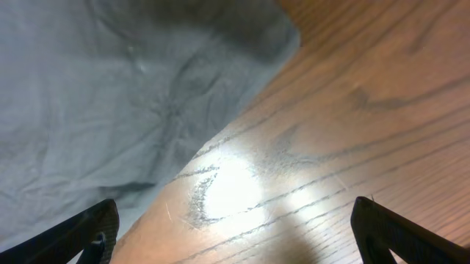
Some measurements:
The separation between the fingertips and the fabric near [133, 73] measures 14 centimeters.
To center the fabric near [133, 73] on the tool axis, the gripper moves 8 centimeters left and 4 centimeters up.
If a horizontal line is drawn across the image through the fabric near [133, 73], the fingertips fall below it.
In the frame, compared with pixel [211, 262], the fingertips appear higher.
